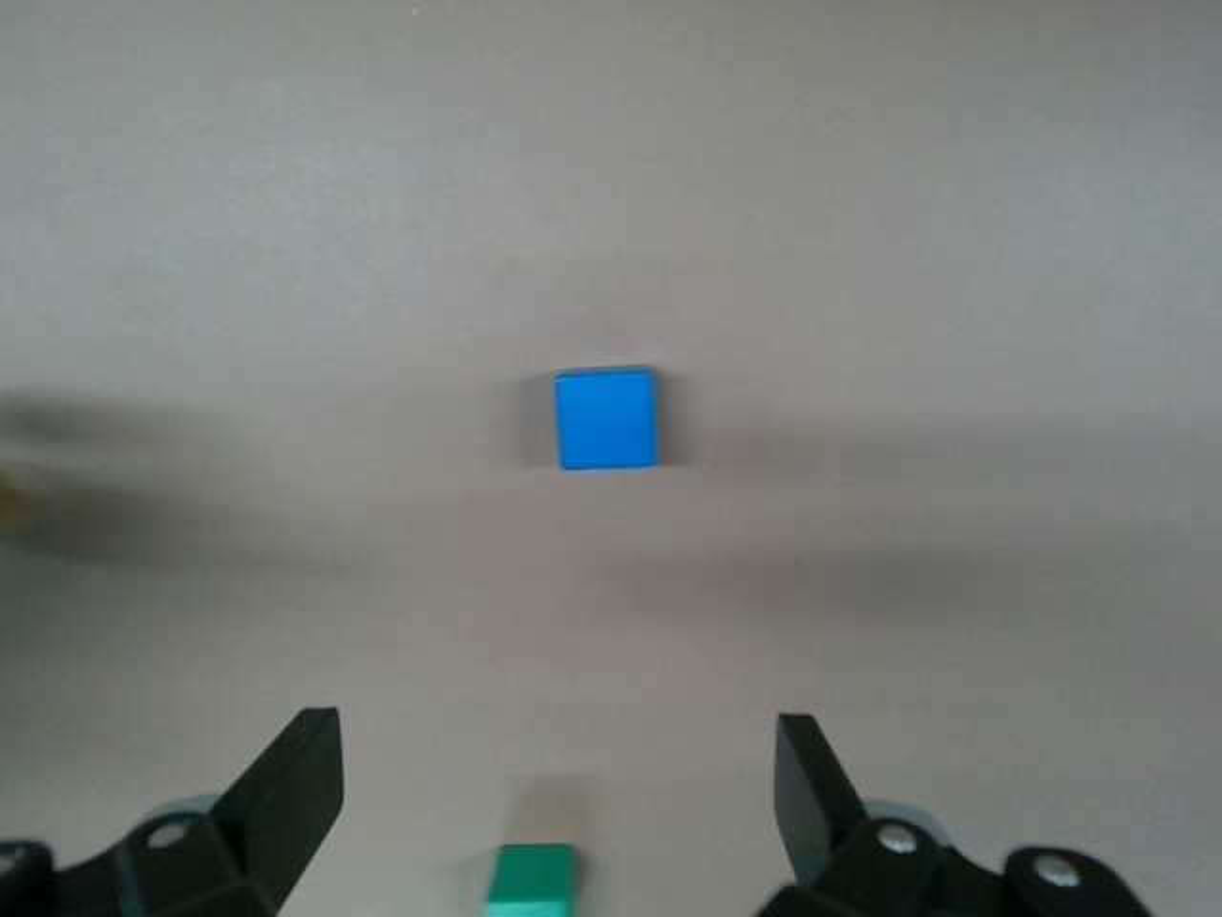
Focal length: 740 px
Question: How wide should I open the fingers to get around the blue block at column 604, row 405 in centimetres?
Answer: Around 5.0 centimetres.

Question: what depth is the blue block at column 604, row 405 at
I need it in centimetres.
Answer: Around 37.8 centimetres.

